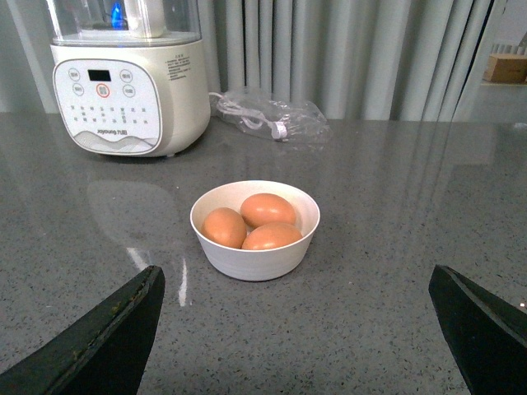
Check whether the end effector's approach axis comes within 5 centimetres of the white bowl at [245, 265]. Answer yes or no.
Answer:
No.
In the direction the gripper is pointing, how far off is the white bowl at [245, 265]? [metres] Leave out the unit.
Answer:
0.13
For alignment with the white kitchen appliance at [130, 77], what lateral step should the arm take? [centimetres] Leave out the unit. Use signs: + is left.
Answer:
18
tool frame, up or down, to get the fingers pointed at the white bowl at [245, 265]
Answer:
down
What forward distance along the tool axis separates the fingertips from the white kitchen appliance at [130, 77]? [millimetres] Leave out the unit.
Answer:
367
